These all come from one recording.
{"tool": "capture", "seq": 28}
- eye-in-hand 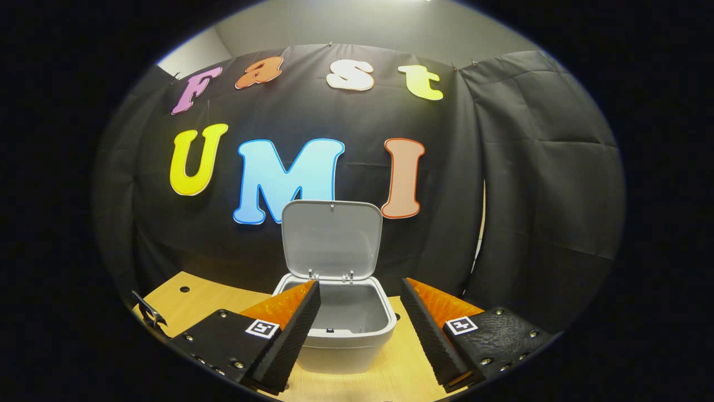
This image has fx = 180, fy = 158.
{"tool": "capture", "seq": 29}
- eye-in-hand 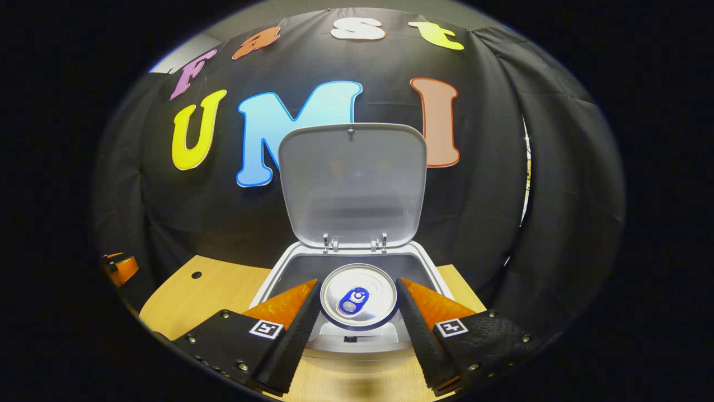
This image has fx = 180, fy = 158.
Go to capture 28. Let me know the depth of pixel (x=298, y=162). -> That's 507 millimetres.
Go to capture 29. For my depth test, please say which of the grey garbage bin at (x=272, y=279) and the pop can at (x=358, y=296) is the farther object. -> I think the grey garbage bin.
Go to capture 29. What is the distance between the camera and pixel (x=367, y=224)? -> 257 millimetres or so.
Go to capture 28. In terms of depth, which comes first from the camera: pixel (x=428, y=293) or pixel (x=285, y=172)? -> It looks like pixel (x=428, y=293) is nearer.
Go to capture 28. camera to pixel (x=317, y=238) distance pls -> It's about 329 millimetres away.
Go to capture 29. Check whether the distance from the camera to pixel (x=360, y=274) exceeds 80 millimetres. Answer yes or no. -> Yes
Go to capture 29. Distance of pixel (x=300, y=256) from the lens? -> The depth is 260 millimetres.
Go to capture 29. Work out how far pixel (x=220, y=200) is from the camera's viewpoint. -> I'd say 445 millimetres.
